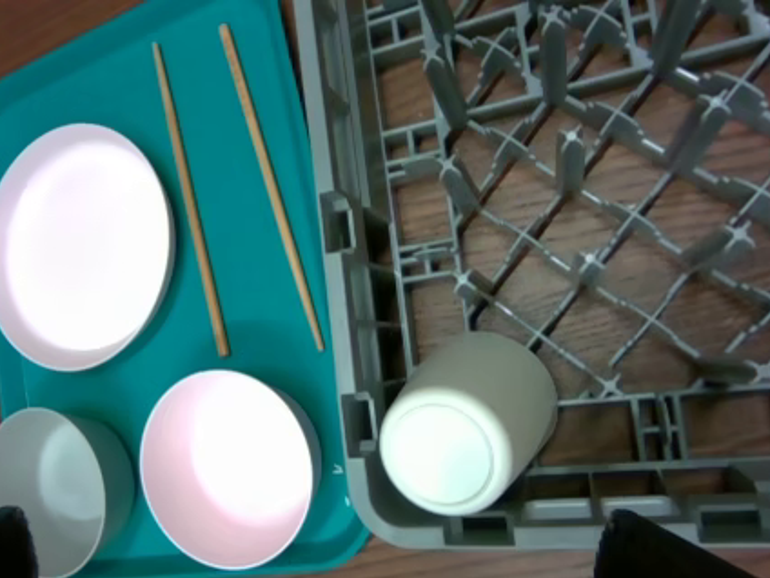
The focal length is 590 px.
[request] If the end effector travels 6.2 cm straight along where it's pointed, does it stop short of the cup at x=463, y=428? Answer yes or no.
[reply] Yes
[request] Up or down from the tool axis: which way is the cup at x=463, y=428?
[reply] Down
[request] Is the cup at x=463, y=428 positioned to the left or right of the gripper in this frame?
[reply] Right
